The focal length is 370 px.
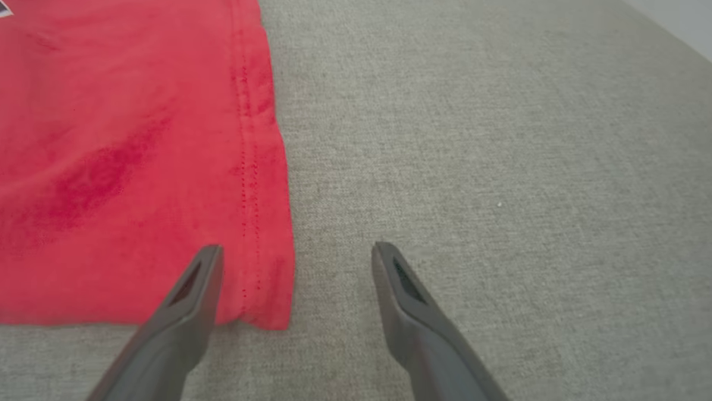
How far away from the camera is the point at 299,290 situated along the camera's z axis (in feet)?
0.41

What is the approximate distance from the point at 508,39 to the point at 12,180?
0.853 ft

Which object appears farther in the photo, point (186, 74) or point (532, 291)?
point (186, 74)

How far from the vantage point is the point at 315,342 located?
0.374 feet

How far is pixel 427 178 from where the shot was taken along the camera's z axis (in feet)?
0.52

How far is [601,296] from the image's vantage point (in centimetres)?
13.2

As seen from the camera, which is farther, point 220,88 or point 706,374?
point 220,88

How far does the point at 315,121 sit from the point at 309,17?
0.320 ft

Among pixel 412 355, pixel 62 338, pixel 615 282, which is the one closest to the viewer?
pixel 412 355

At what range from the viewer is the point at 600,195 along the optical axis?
0.16 metres

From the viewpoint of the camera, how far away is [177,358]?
0.07 m

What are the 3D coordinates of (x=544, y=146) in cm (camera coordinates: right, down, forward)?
(8.2, -2.3, 17.5)

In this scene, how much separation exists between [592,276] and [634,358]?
29 millimetres

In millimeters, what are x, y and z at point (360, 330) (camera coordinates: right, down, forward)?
(2, 42, 118)

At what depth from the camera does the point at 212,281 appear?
93 millimetres

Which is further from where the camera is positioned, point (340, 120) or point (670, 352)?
point (340, 120)

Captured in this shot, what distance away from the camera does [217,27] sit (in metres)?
0.20

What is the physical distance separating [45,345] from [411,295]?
11.7 centimetres

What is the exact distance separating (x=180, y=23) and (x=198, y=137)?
0.10m

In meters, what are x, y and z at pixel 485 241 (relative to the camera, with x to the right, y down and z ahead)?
(0.048, 0.015, 0.141)

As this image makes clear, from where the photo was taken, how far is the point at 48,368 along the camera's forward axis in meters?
0.10

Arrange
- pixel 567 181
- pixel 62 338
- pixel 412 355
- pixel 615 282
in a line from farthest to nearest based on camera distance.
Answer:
1. pixel 567 181
2. pixel 615 282
3. pixel 62 338
4. pixel 412 355

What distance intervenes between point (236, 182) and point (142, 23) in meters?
0.14
